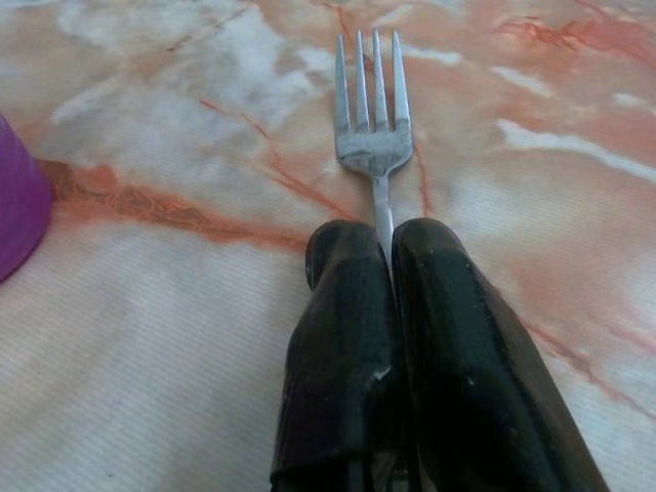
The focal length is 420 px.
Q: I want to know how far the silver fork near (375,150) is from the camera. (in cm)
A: 13.3
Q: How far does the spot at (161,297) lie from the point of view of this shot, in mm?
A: 102
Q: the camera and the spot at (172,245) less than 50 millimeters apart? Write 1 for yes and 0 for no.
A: 0
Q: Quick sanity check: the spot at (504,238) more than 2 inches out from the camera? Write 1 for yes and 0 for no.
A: 1
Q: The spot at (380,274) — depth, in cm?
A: 7.2
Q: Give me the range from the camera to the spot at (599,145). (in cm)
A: 12.9
